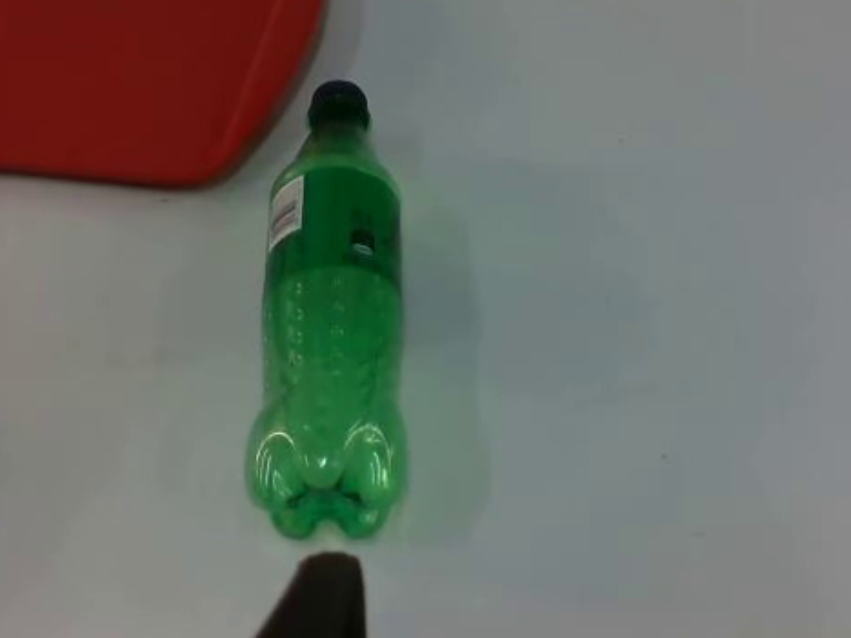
Can you work out the 3D position of the bottle relative to the camera? Please use x forward, y left, z up and give the numbers in inches.
(16.0, 1.2, -1.7)
